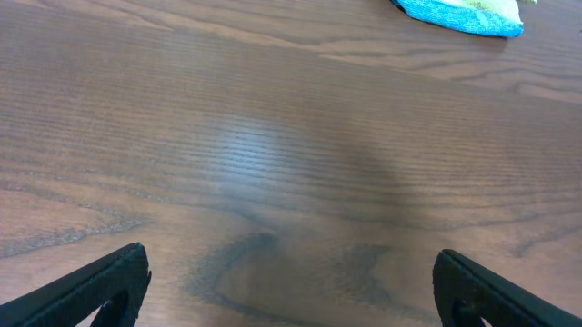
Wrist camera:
What lateral and vertical jog brings the TCP onto the line toward the cloth at [486, 17]? A rough figure will do. Answer: 23 cm right, 8 cm up
What advance is still needed to bring the fingertips level with the cloth at [486, 17]? A rough figure will do. Answer: 31 cm
